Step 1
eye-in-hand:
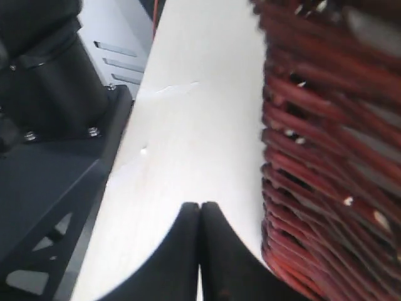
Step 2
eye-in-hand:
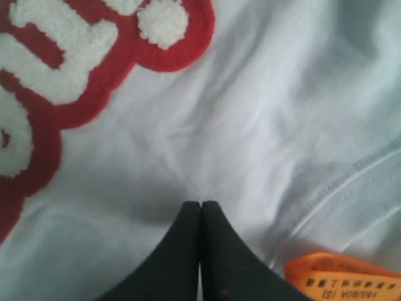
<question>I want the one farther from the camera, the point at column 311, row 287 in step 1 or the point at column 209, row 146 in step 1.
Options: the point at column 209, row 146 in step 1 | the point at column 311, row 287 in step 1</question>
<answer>the point at column 209, row 146 in step 1</answer>
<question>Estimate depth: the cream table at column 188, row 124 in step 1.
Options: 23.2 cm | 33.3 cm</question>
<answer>33.3 cm</answer>
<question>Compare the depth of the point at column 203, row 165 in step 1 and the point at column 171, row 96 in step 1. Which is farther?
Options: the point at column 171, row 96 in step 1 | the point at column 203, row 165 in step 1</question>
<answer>the point at column 171, row 96 in step 1</answer>
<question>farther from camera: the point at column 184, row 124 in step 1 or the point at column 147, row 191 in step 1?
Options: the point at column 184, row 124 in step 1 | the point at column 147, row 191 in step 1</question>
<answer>the point at column 184, row 124 in step 1</answer>
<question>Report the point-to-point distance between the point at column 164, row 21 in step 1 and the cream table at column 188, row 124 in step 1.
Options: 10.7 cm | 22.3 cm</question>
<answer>22.3 cm</answer>
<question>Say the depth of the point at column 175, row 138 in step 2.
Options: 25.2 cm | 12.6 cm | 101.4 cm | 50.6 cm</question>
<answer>12.6 cm</answer>
